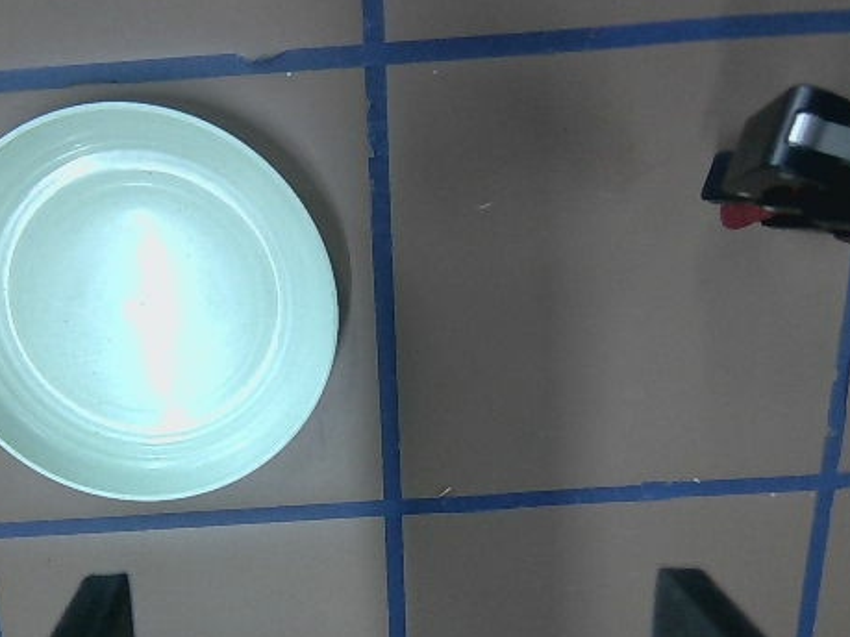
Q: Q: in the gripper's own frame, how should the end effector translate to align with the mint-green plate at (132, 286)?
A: 116 mm to the left and 26 mm up should do it.
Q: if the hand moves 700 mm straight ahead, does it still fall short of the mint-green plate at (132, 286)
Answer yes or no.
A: No.
